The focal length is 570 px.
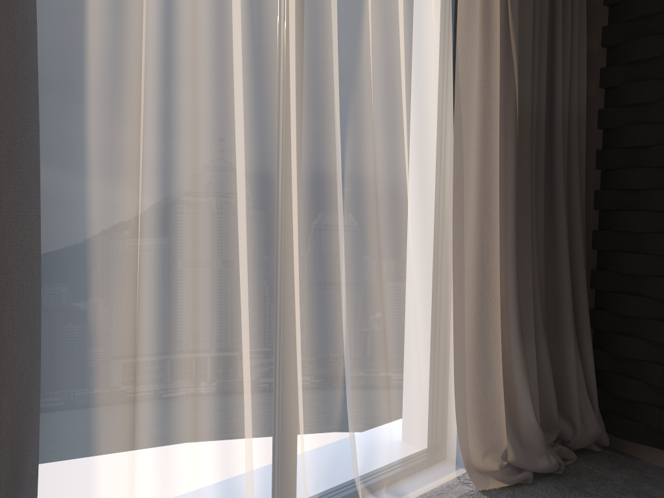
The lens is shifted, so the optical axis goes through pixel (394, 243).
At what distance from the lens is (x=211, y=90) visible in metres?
1.53

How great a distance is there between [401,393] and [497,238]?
74cm

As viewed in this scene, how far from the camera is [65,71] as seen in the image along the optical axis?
1.29m

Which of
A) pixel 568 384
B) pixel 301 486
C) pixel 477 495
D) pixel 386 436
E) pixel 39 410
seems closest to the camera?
pixel 39 410

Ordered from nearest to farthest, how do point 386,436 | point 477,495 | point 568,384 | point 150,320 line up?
point 150,320 < point 386,436 < point 477,495 < point 568,384

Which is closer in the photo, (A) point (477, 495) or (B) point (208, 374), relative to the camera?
(B) point (208, 374)

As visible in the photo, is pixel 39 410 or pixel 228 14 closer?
pixel 39 410

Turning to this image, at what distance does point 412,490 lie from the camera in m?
2.29

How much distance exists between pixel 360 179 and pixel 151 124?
0.69 metres

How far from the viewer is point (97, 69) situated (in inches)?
52.9

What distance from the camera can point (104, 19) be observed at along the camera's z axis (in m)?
1.34

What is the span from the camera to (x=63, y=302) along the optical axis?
1.32 metres

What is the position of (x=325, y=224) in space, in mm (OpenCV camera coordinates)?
(-221, -59, 1817)

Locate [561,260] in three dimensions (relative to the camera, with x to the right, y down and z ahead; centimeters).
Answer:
(78, 8, 267)

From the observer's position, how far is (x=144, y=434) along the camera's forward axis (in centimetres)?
152

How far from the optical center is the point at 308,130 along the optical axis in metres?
1.81

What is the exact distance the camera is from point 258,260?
1.71m

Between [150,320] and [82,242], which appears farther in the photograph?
[150,320]

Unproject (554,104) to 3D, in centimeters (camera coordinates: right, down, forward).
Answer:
(75, -66, 269)

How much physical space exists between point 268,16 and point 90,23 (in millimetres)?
470

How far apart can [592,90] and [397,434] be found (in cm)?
198

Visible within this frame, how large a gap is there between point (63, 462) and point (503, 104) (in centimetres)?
197

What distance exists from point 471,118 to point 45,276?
1.59 metres
